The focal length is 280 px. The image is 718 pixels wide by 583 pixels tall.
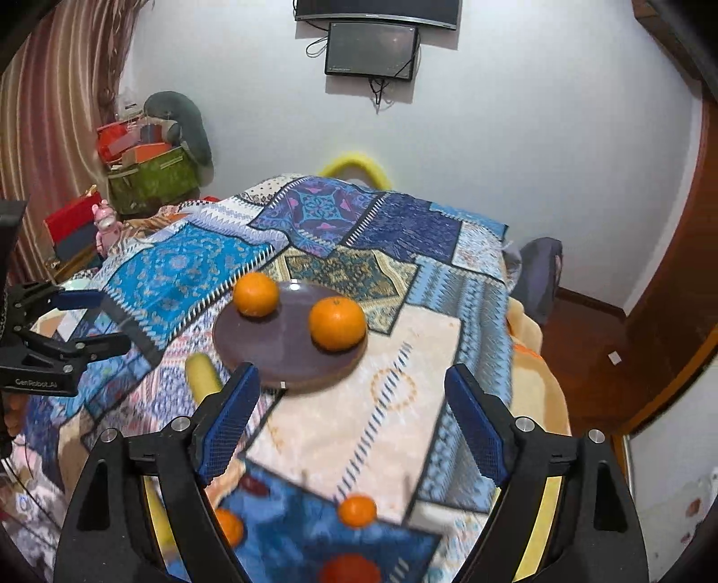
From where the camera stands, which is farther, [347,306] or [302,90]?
[302,90]

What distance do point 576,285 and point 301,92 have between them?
6.364ft

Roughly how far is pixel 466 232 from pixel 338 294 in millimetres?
325

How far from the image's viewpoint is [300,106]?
1.125 m

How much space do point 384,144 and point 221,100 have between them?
95.2cm

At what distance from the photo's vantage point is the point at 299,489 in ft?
0.680

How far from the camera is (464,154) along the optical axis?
3.631 ft

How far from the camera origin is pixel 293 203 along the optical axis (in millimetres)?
559

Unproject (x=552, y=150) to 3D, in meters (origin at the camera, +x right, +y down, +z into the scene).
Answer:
(0.972, -0.707, 0.937)

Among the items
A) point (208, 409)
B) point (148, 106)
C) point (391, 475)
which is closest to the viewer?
point (208, 409)

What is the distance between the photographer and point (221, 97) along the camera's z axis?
1.117m

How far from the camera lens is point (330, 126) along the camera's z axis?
1.172 m

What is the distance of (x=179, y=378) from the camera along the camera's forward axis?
0.908 ft

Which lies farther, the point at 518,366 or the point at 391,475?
the point at 518,366

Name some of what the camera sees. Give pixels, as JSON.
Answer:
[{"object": "red fruit", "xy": [350, 570]}]

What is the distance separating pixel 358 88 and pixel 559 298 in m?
1.688

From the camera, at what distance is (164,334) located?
325mm

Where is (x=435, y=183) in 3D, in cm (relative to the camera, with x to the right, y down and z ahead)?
(41.5, -55.8, 124.2)
